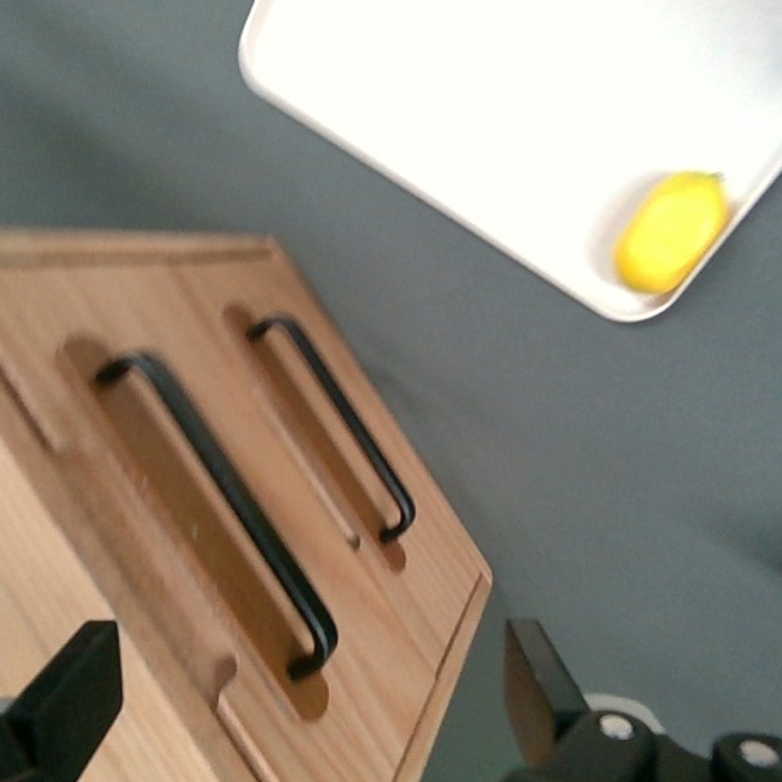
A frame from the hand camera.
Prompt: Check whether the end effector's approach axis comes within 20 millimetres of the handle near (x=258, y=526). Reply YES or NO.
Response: NO

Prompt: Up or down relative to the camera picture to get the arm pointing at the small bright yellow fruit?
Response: up

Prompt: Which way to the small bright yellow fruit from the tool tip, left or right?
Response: right

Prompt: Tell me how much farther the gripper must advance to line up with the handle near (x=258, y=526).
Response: 132 millimetres

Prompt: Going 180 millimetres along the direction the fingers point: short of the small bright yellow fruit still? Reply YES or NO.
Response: YES

